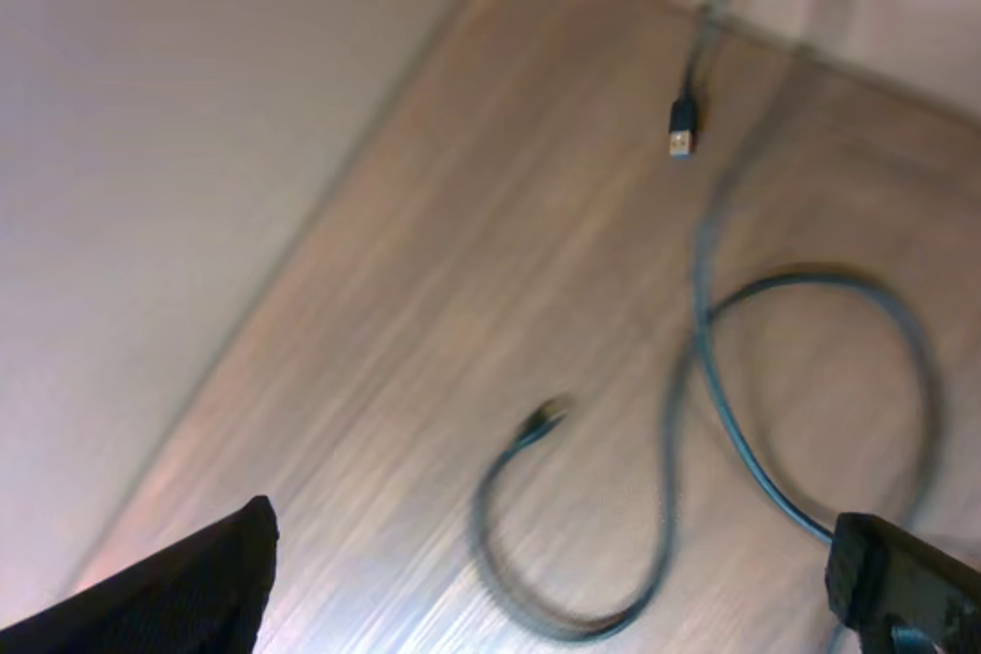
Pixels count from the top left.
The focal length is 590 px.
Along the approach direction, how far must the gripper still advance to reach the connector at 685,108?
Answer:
roughly 29.3 cm
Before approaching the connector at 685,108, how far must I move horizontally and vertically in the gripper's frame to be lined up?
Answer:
right: 7.1 cm / up: 4.4 cm
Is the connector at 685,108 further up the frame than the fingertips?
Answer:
yes
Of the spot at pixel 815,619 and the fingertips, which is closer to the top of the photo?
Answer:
the fingertips
